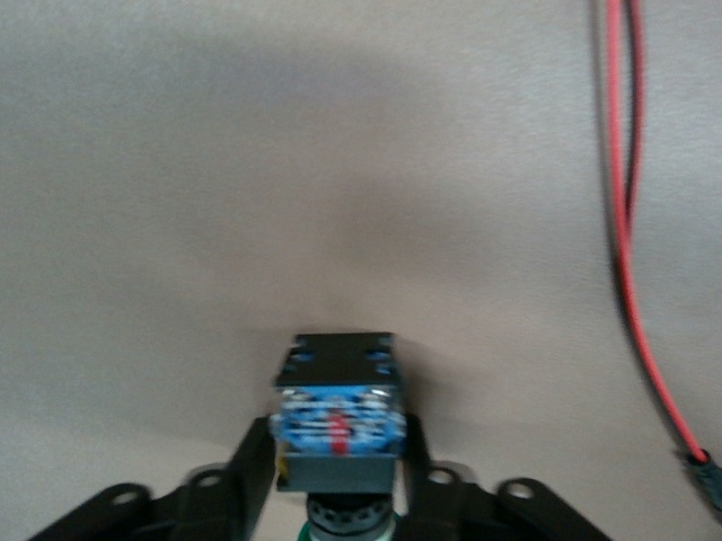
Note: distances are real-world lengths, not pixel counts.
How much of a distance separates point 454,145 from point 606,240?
0.053 meters

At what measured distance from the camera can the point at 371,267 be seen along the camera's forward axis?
0.433 feet

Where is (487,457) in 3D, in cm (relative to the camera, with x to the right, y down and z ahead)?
(4.5, 6.6, 15.7)

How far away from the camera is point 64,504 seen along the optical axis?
0.575 feet

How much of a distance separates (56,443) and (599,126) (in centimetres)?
21.1

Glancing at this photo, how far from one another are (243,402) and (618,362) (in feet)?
0.415

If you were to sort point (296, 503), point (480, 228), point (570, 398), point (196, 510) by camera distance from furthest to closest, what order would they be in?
point (296, 503) → point (570, 398) → point (480, 228) → point (196, 510)

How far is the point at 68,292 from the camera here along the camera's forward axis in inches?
5.48

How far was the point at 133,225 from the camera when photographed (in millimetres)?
130

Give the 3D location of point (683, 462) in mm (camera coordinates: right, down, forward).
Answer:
(113, 67, 154)

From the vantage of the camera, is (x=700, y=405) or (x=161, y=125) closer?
(x=161, y=125)

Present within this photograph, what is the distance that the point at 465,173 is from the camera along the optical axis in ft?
0.394

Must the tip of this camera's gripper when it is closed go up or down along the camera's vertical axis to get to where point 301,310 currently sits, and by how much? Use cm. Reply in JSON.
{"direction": "up", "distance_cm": 5.1}

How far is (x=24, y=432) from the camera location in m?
0.162

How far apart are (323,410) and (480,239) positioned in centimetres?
6.5

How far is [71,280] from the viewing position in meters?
0.137

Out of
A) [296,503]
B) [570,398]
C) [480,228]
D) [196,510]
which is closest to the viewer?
[196,510]

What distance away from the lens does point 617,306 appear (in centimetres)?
13.3

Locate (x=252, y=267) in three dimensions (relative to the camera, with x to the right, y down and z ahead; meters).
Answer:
(-0.034, -0.002, 0.133)

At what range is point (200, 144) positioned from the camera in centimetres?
12.0

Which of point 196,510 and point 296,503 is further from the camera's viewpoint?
point 296,503

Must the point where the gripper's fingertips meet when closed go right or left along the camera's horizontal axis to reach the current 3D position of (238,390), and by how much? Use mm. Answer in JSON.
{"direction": "left", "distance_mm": 33}

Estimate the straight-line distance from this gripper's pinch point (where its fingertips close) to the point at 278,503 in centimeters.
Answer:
3.6

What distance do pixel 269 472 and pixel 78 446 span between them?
7.6 cm

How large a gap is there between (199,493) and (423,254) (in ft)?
0.288

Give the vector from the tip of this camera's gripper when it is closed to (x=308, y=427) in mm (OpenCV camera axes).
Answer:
(-5, -21, -45)

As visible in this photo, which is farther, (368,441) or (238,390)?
(238,390)
